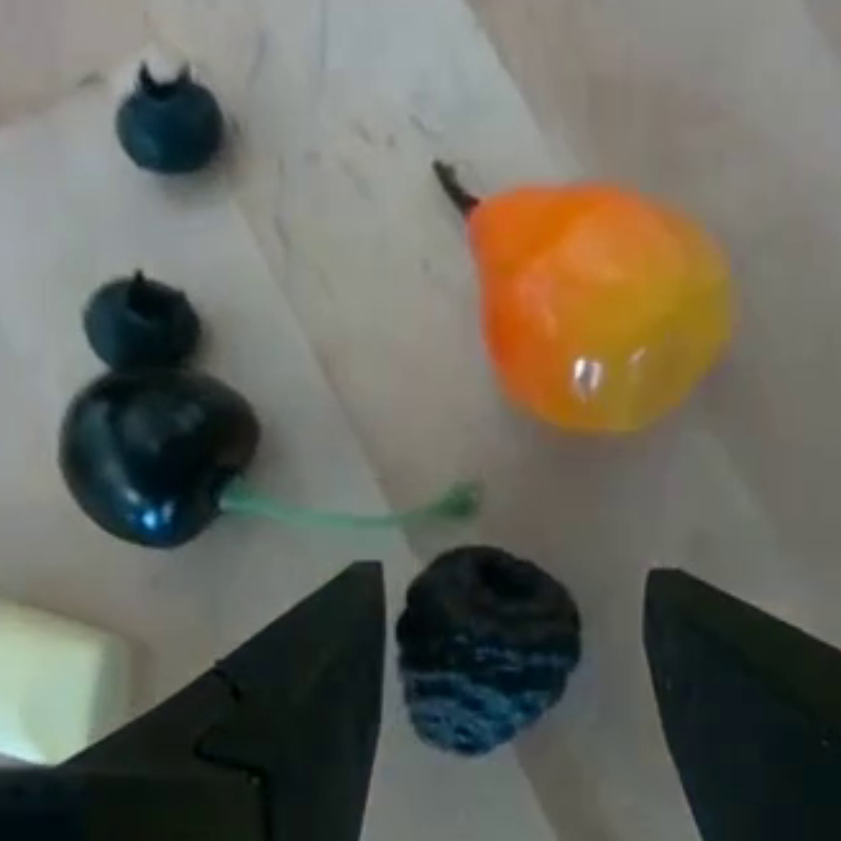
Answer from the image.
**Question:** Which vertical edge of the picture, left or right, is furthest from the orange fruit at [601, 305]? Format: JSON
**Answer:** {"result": "left"}

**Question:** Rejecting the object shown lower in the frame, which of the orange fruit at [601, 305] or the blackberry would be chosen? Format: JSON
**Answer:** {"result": "the orange fruit"}

